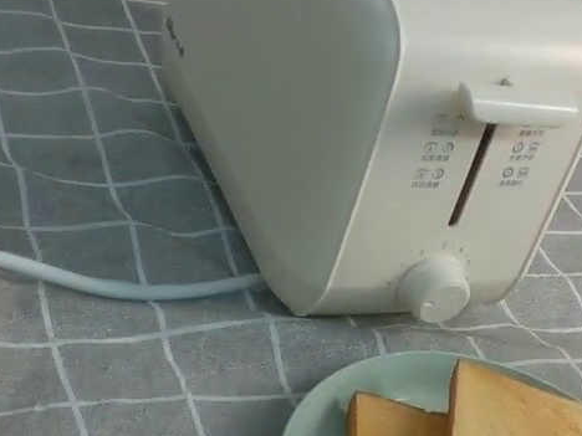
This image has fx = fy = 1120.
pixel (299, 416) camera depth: 445 millimeters
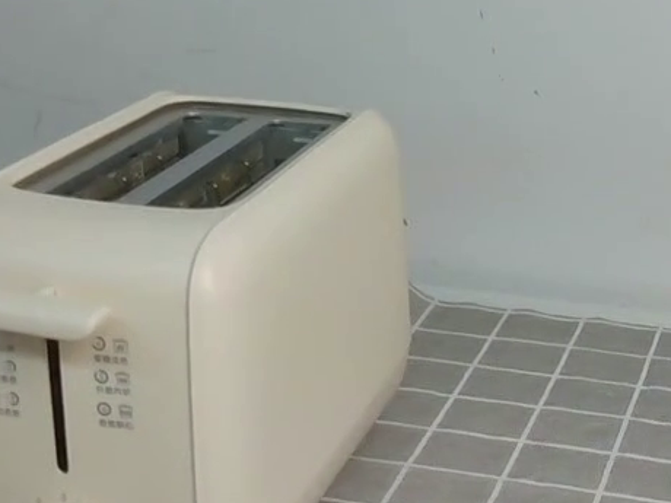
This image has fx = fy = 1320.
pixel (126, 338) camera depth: 488 millimeters
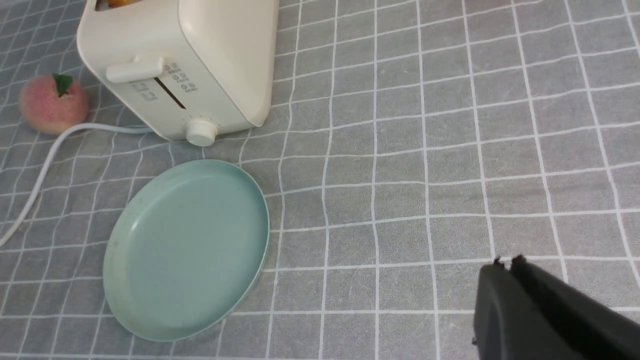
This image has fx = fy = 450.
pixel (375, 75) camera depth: 488 millimeters
